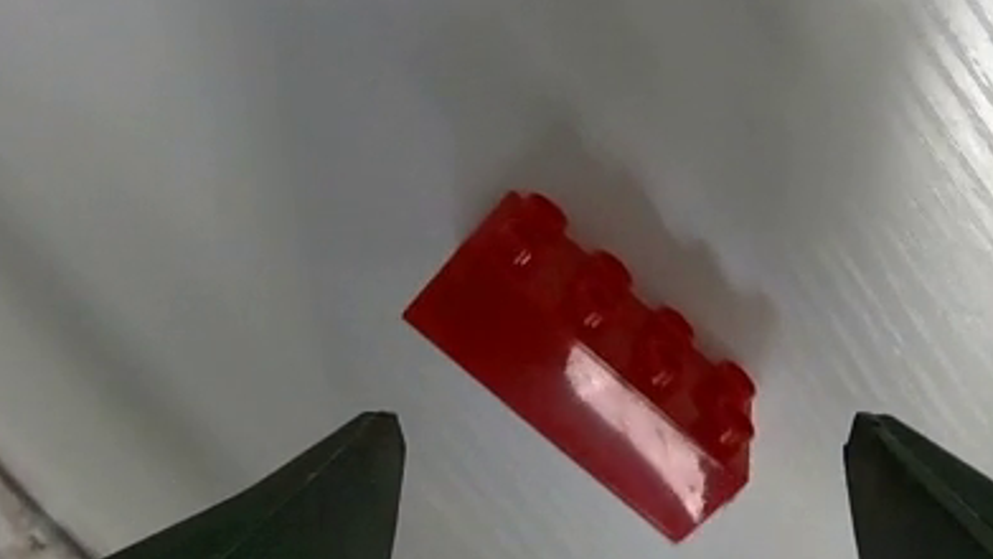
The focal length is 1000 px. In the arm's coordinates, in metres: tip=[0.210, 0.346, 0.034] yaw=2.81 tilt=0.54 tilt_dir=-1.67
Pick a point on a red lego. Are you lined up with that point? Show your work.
Red lego: pixel (539, 316)
Going straight down, the gripper lands at: (641, 375)
Offset right in the image ≈ -0.016 m
Offset up in the image ≈ 0.010 m
Image right, in the arm's axes = (cos(yaw), sin(yaw)) = (cos(2.81), sin(2.81)) = (-0.946, 0.326)
Image up, in the arm's axes = (-sin(yaw), cos(yaw)) = (-0.326, -0.946)
Move = offset right · image right + offset up · image up = -0.016 · (-0.946, 0.326) + 0.010 · (-0.326, -0.946) = (0.012, -0.015) m
Goal = tip + move = (0.210, 0.346) + (0.012, -0.015) = (0.222, 0.331) m
Distance to move = √(0.012² + (-0.015)²) = 0.019 m
Lined up (within 0.02 m)? 0.019 < 0.02, so yes
